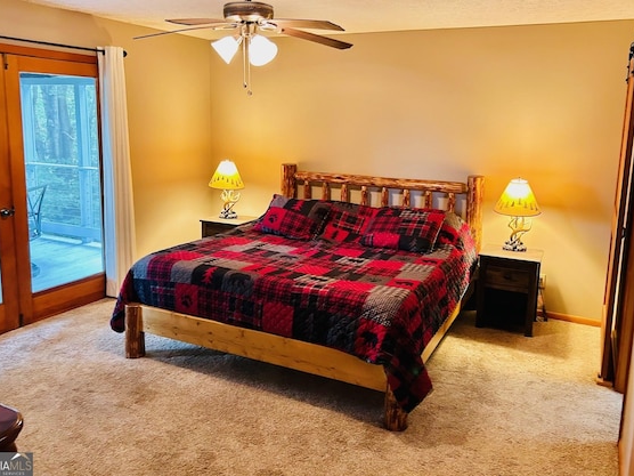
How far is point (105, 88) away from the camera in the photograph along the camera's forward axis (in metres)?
4.67

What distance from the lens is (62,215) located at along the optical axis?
4685 mm

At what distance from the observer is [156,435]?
9.46ft

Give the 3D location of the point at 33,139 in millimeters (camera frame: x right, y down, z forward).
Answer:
(-2187, -757, 4323)

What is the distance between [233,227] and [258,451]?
9.55 ft

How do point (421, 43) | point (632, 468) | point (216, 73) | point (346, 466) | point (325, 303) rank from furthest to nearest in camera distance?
point (216, 73), point (421, 43), point (325, 303), point (346, 466), point (632, 468)

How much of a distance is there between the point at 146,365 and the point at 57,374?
1.76ft

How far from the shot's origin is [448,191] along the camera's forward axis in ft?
15.8

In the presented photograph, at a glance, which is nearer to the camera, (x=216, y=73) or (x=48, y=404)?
(x=48, y=404)

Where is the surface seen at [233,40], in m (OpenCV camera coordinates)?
(-0.46, -1.09, 3.07)

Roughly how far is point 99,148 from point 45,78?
0.73 m

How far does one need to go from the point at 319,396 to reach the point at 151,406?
97 cm

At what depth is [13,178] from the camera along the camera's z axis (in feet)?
13.6

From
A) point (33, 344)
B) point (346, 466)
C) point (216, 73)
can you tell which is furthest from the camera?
point (216, 73)

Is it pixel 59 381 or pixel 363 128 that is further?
pixel 363 128

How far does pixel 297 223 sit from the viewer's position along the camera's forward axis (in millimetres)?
4711

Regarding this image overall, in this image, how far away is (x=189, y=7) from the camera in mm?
4069

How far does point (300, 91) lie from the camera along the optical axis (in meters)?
5.43

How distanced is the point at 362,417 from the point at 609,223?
2.70 metres

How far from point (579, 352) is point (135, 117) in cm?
423

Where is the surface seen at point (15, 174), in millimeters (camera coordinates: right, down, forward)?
(-2245, -475, 4171)

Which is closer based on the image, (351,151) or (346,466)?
(346,466)

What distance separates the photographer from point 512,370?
146 inches
